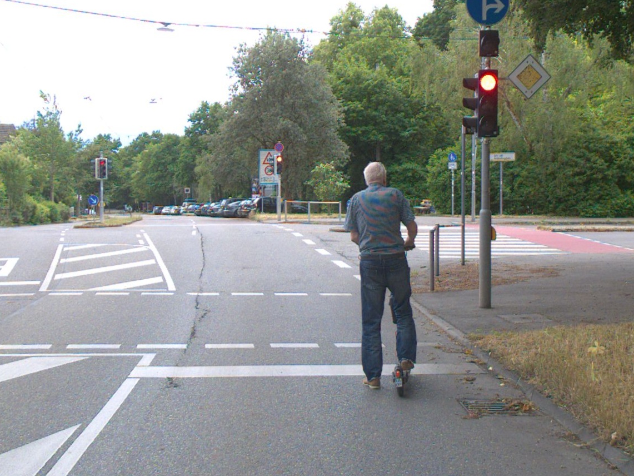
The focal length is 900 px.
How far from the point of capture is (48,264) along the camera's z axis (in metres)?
19.3

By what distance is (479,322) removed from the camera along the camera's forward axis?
1084 cm

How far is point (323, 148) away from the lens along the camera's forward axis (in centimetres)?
5297

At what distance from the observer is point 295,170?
52176mm

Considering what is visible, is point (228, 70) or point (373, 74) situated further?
point (373, 74)

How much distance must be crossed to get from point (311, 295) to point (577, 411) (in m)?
8.06

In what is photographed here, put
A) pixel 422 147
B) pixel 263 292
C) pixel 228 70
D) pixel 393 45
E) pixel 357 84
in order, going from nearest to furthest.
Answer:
pixel 263 292
pixel 228 70
pixel 357 84
pixel 422 147
pixel 393 45

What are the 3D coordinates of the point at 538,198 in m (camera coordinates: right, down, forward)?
(10.74, -1.83, 43.39)

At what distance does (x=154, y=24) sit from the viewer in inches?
1082

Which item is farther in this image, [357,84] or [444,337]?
[357,84]

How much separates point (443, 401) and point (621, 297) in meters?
6.63

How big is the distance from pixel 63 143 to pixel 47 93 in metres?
5.65

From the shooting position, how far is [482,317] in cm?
1120

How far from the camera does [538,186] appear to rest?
43.3 meters

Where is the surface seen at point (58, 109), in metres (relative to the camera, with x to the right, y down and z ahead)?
(-17.84, -8.47, 61.97)

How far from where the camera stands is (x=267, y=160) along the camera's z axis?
53.5m

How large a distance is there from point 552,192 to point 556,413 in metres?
37.7

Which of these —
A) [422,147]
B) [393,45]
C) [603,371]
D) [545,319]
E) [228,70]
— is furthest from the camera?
[393,45]

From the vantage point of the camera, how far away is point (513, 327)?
10.4 meters

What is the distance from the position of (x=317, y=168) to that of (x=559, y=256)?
1074 inches

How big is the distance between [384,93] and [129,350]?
53.2m

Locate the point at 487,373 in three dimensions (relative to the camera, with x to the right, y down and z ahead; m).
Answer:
(1.54, 1.16, 8.11)

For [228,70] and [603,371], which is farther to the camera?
[228,70]
